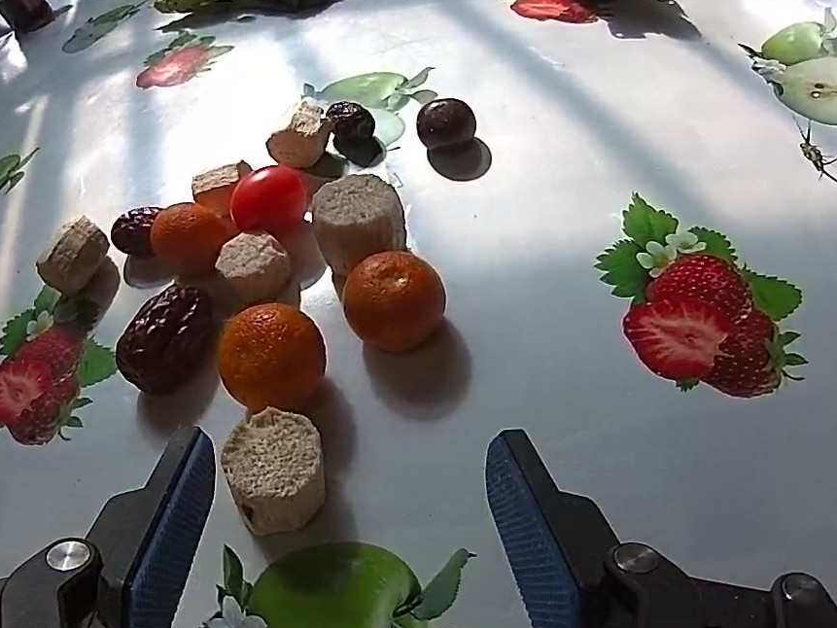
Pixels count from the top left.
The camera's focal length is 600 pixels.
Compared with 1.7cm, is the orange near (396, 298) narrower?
Nope

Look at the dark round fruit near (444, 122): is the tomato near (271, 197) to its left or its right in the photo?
Left

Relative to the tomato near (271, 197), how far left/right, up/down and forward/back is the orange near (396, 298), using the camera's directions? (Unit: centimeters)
Right: 4.5cm, then down: 3.9cm, then back: 4.8cm

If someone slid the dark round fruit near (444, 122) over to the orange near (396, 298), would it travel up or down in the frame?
Down

